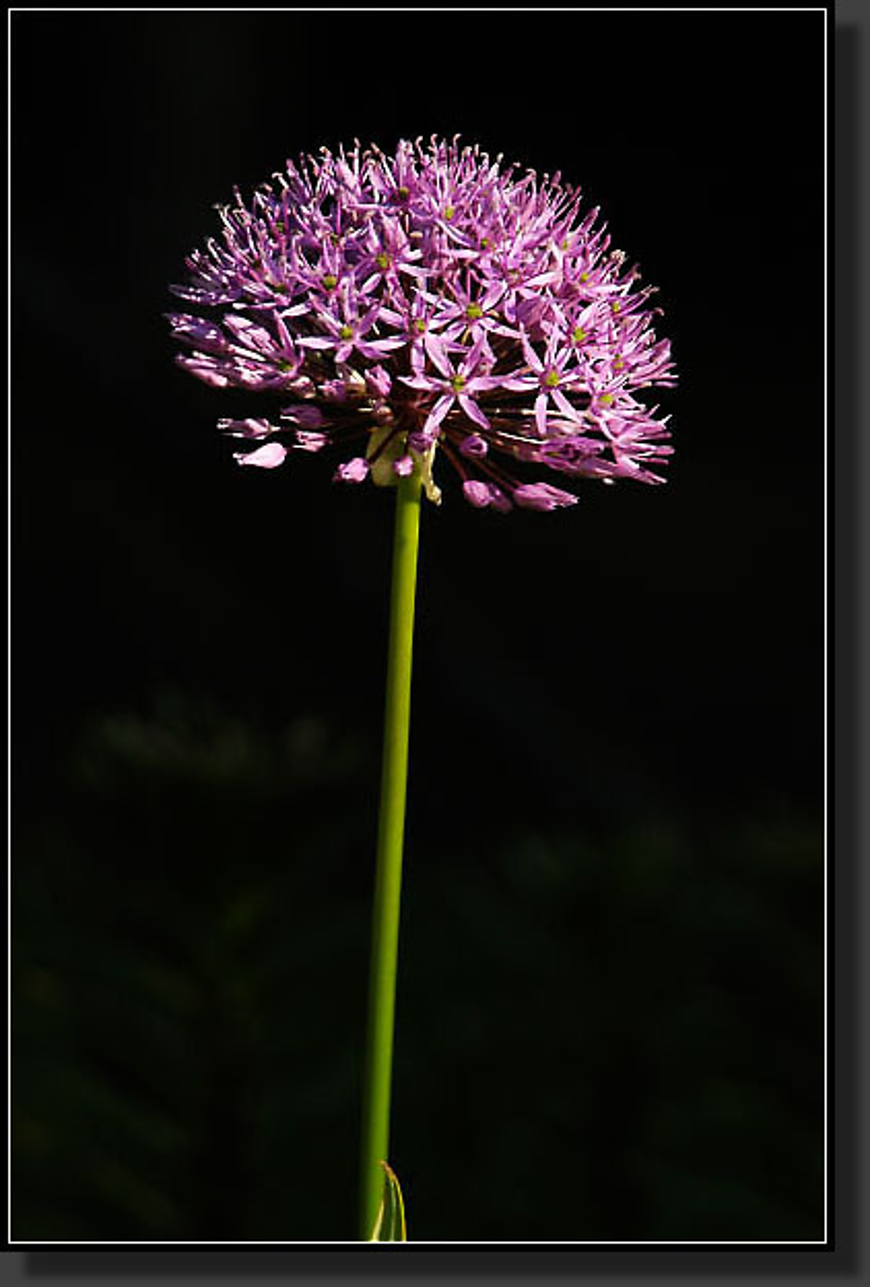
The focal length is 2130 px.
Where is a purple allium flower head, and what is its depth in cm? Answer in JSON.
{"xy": [431, 324], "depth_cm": 40.3}
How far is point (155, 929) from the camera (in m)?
0.534
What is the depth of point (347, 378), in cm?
41.0
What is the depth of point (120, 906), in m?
0.536
